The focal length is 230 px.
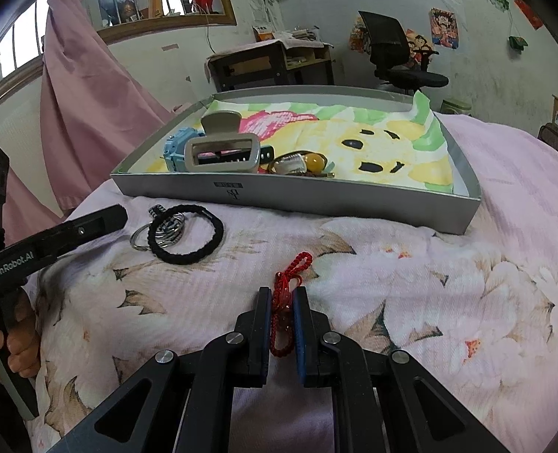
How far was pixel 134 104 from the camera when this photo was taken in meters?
0.482

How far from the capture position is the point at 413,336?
3.27 inches

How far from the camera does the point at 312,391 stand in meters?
0.075

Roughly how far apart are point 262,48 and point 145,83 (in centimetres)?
50.2

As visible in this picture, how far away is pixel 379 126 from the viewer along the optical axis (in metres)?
0.248

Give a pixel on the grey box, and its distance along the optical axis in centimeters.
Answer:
(314, 201), 14.6 centimeters

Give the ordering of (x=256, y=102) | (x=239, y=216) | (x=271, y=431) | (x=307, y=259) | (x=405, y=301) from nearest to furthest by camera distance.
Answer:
(x=271, y=431) → (x=405, y=301) → (x=307, y=259) → (x=239, y=216) → (x=256, y=102)

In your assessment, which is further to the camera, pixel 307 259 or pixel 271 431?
pixel 307 259

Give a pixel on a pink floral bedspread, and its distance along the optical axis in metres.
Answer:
[443,301], 0.085 metres

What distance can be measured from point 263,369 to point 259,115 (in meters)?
0.323

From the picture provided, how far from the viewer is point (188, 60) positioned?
30.25 inches

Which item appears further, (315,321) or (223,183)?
(223,183)

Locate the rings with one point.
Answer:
(168, 229)

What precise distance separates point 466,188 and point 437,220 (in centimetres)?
5.0

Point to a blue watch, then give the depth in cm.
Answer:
[175,149], 19.8 cm

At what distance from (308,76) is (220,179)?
2062mm

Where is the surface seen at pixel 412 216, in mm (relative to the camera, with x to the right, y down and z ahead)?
(86, -7, 128)

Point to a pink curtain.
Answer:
[92,98]

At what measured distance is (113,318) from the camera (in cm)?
9.4

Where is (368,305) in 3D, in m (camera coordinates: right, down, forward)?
(0.042, 0.037, 0.097)

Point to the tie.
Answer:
(188, 259)

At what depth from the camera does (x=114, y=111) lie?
1.491ft

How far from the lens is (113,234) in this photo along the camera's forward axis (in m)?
0.157
